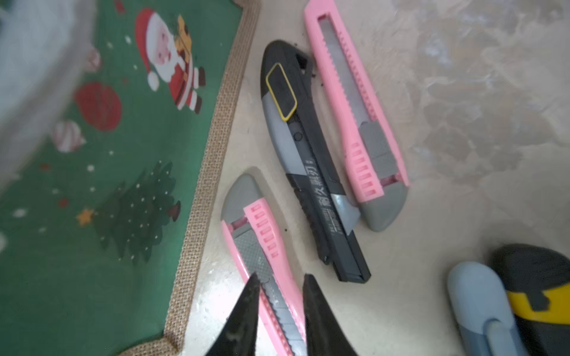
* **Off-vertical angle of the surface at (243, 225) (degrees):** 87
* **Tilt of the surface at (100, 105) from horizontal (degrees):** 87
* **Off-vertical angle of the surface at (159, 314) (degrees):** 35
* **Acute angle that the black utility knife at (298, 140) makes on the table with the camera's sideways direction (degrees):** 74
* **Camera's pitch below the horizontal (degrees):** 83
